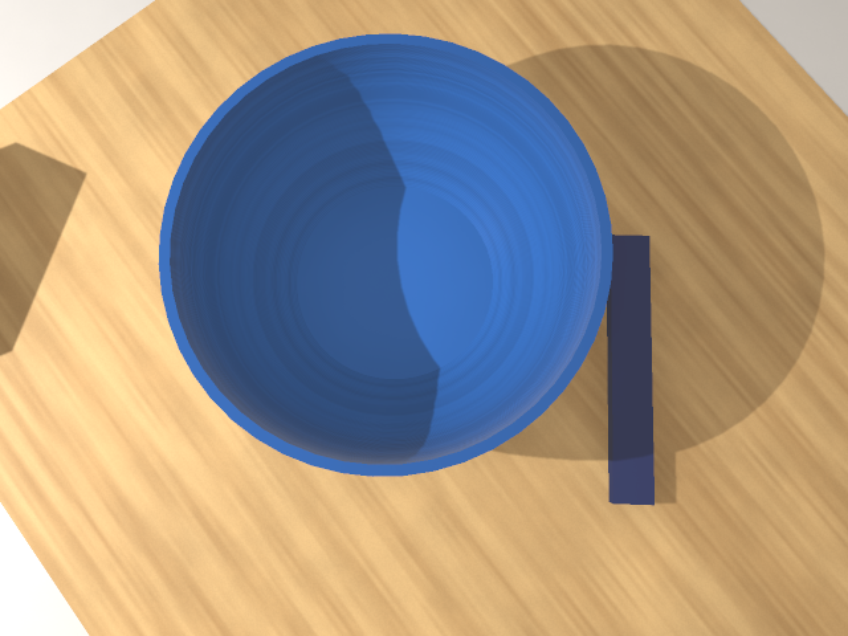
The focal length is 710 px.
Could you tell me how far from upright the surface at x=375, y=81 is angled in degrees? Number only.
16
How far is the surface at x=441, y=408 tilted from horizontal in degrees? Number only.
50
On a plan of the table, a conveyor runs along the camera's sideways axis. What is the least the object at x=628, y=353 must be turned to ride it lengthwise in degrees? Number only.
88
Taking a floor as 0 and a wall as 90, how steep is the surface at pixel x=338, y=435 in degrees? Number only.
65
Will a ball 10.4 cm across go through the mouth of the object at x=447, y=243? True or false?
True.
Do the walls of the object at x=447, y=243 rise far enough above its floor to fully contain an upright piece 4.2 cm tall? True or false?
True.
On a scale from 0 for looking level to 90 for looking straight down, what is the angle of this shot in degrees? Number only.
81
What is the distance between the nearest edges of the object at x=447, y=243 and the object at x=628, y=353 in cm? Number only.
3.3
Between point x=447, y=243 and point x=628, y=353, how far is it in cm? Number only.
9.8
